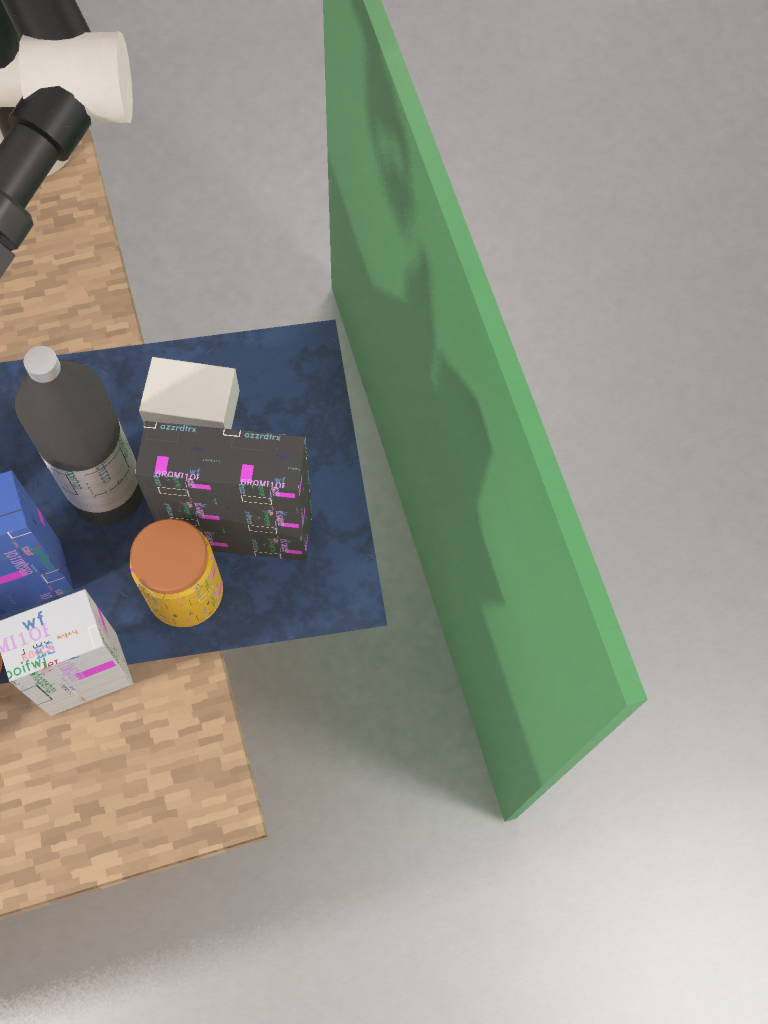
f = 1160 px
farther from camera (pixel (221, 378) vs the box at (63, 653)): pixel (221, 378)
measured depth of the jar at (176, 572): 118 centimeters
depth reading for the bottle at (78, 436): 113 centimeters
distant one of pixel (619, 553), pixel (369, 251): pixel (619, 553)
depth at pixel (151, 564): 119 centimeters
nearer to lens (pixel (269, 488) / pixel (43, 325)): pixel (269, 488)
camera depth of pixel (325, 252): 223 centimeters
distance from the jar at (176, 572) to the box at (63, 653): 14 centimeters
